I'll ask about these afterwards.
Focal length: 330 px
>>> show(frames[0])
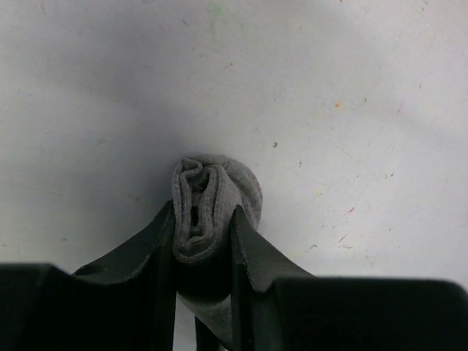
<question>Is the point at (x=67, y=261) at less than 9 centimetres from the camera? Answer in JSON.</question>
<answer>{"result": false}</answer>
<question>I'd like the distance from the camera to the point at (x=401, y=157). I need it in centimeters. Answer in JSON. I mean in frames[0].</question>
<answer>{"result_cm": 24.2}</answer>
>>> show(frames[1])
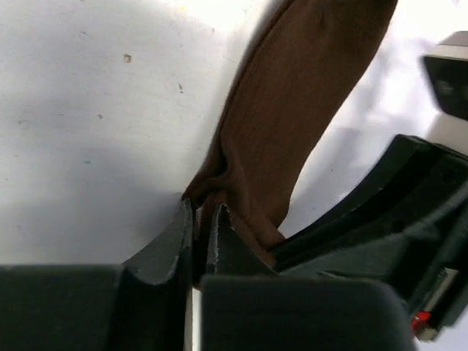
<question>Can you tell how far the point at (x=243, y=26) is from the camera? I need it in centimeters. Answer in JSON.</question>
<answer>{"result_cm": 14.4}</answer>
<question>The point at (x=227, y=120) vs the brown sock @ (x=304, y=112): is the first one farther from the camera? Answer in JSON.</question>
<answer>{"result": false}</answer>
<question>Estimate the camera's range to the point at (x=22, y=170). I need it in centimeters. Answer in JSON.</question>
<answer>{"result_cm": 10.2}</answer>
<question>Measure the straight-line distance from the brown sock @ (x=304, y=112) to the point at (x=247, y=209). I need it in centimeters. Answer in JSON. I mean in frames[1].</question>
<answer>{"result_cm": 6.5}</answer>
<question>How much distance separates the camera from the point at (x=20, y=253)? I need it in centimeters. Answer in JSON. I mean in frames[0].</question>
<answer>{"result_cm": 13.1}</answer>
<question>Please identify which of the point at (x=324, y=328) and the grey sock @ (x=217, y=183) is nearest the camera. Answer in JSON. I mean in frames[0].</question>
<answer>{"result": "point at (x=324, y=328)"}</answer>
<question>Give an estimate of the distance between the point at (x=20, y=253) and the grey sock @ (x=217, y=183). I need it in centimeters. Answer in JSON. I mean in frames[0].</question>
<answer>{"result_cm": 8.8}</answer>
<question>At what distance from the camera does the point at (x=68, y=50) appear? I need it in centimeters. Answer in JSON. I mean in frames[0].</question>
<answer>{"result_cm": 10.5}</answer>
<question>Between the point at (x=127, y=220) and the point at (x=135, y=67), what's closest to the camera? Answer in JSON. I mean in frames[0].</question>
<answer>{"result": "point at (x=135, y=67)"}</answer>
